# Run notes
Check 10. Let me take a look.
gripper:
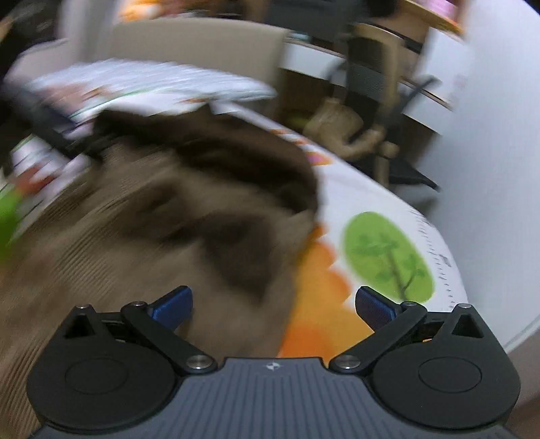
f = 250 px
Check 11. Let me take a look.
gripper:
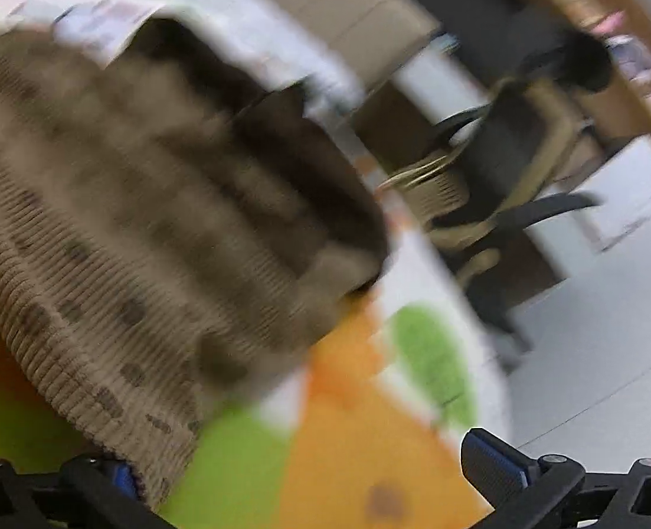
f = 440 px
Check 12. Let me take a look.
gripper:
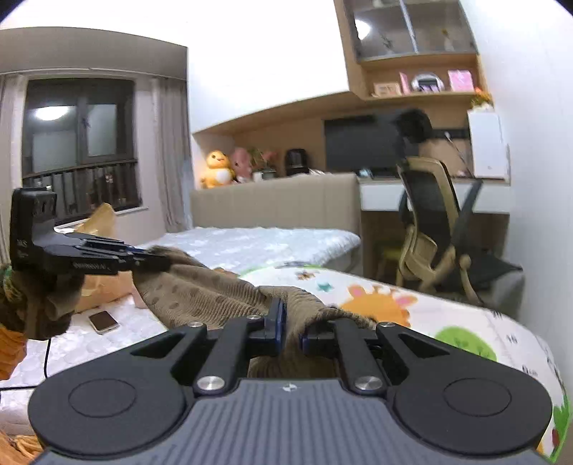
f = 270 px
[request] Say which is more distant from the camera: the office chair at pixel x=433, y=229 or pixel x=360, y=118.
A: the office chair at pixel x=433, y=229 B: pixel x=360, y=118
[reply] B
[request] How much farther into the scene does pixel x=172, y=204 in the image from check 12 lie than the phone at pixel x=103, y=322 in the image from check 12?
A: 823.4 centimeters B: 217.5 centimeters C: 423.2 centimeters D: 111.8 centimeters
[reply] B
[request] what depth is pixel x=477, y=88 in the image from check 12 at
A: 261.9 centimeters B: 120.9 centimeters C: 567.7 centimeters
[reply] B
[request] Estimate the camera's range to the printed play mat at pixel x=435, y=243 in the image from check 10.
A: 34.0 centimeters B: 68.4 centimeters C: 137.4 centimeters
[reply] A
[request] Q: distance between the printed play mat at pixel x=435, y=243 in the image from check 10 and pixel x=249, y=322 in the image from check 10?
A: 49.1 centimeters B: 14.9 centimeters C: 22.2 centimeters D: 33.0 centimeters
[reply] D
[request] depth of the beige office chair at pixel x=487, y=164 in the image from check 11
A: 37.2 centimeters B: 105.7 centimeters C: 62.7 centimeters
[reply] B
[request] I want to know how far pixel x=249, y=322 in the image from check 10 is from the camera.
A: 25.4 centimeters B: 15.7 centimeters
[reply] B
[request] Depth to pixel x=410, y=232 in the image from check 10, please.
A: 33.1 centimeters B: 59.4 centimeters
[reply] A
